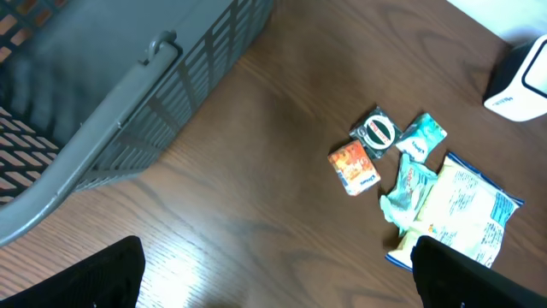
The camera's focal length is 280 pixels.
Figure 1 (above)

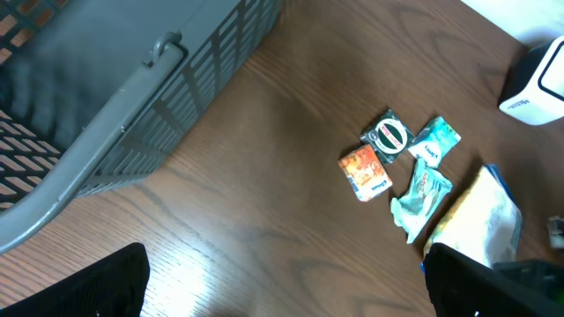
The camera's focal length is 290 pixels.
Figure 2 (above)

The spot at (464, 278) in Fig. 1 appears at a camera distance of 69mm.
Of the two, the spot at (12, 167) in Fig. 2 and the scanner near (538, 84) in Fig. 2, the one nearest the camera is the spot at (12, 167) in Fig. 2.
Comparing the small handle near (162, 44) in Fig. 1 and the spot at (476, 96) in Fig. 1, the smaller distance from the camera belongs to the small handle near (162, 44) in Fig. 1.
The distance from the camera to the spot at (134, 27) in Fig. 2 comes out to 406mm.
